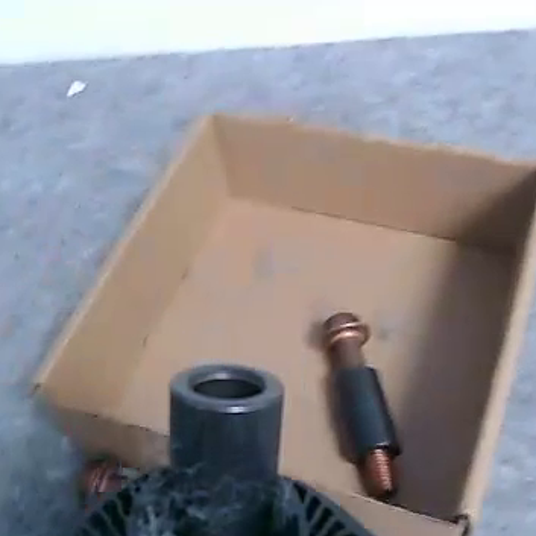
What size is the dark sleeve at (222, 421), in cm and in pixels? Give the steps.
Physical size ≈ 1.8 cm
Endpoints: (171, 418), (282, 425)
Apparent size = √((282 - 171)² + (425 - 418)²) = 111 px
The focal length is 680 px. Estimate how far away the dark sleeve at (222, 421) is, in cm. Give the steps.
Depth = focal length × physical size / apparent size = 680 × 1.8 / 111 = 11.0 cm
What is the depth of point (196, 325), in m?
0.303
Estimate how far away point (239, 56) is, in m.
0.419
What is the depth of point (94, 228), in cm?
34.9
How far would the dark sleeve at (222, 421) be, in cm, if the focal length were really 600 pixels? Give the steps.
Depth = focal length × physical size / apparent size = 600 × 1.8 / 111 = 9.7 cm
